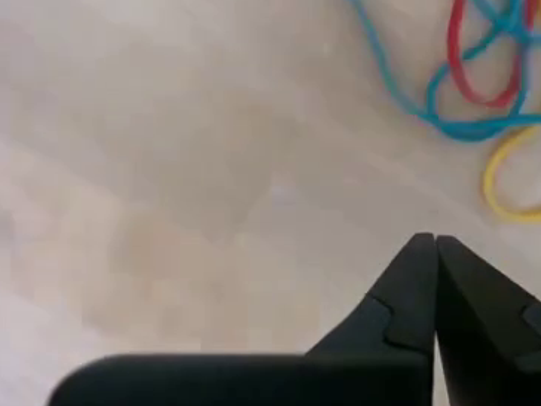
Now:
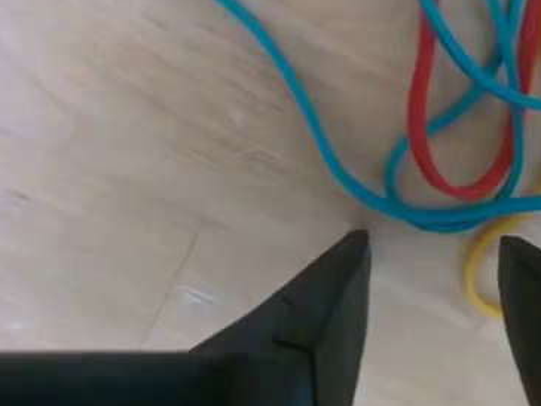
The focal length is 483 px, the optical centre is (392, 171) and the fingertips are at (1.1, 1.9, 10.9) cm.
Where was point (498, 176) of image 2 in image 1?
[510, 97]
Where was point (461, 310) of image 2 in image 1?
[477, 213]
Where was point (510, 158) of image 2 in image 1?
[517, 84]
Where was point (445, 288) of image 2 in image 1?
[466, 193]
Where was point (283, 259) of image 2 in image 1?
[349, 160]
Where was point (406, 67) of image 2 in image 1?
[445, 14]
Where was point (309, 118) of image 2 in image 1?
[376, 52]
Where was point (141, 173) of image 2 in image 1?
[255, 86]
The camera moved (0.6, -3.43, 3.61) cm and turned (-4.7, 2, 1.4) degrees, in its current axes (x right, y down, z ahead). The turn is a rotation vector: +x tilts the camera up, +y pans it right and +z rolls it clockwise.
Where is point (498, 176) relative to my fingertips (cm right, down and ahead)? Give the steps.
Match in image 1: (510, 97)
Lens distortion: small
With the camera's turn undone = (510, 97) rotated by (4.7, -2, -1.4) degrees = (492, 54)
Disparity in y = 54 - 176 = -122 px
Pixels from centre = 54 - 171 = -117 px
Depth = (focal length · move down - pixels from centre · move ahead) / disparity = (483 · (-3.43) - (-117) · 3.61) / (-122) = (-1656.69 - (-422.37)) / (-122) = -1234.32 / (-122) = 10.1 cm
Right of the camera = (x - centre x) · depth / focal length = (498 - 392) · 10.1 / 483 = 2.2 cm
Down from the camera = (y - centre y) · depth / focal length = (176 - 171) · 10.1 / 483 = 0.1 cm
Offset = (right, down, depth) - fingertips = (2.2, 0.1, 10.1) - (1.1, 1.9, 10.9) = (1.1, -1.8, -0.8) cm
Between the fingers? no
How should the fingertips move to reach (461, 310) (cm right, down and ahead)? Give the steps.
Match in image 1: (477, 213)
Lens distortion: small
With the camera's turn undone = (477, 213) rotated by (4.7, -2, -1.4) degrees = (460, 171)
Disparity in y = 171 - 310 = -139 px
Pixels from centre = 171 - 171 = 0 px
Depth = (focal length · move down - pixels from centre · move ahead) / disparity = (483 · (-3.43) - 0 · 3.61) / (-139) = (-1656.69 - 0) / (-139) = -1656.69 / (-139) = 11.9 cm
Right of the camera = (x - centre x) · depth / focal length = (461 - 392) · 11.9 / 483 = 1.7 cm
Down from the camera = (y - centre y) · depth / focal length = (310 - 171) · 11.9 / 483 = 3.4 cm
Offset = (right, down, depth) - fingertips = (1.7, 3.4, 11.9) - (1.1, 1.9, 10.9) = (0.6, 1.5, 1.0) cm
Between the fingers? no
